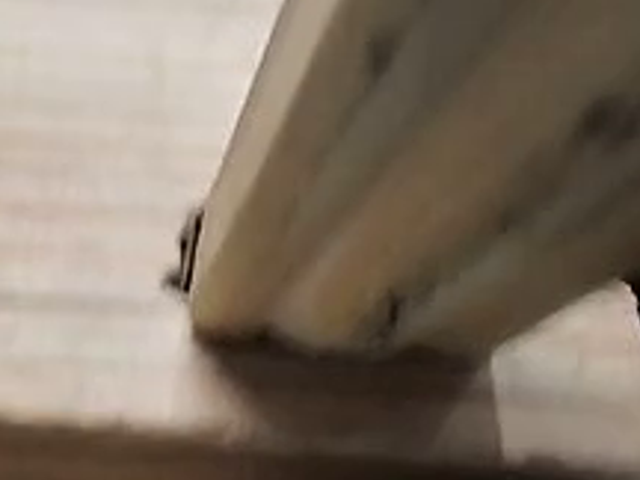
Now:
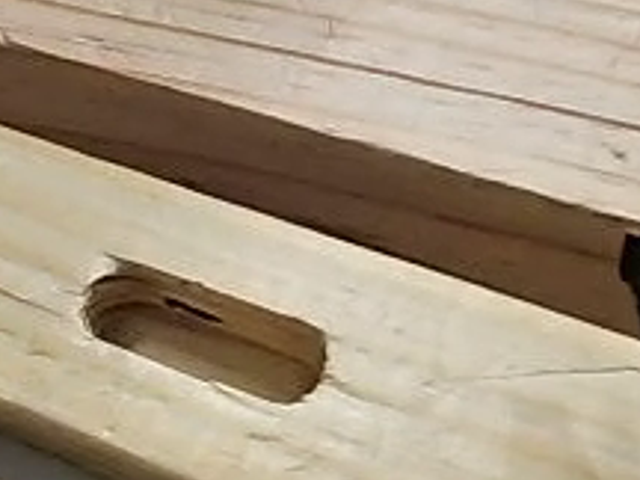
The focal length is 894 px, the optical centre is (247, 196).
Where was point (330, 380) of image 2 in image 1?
out of view
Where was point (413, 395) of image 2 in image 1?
out of view
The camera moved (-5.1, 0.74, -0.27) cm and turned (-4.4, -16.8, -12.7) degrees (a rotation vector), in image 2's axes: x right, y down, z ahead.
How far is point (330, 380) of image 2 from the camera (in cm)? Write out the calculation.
Match in image 1: out of view, so can't triangulate
Estimated depth ≈ 10.5 cm
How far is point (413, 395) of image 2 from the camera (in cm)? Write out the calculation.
Match in image 1: out of view, so can't triangulate
Estimated depth ≈ 10.4 cm
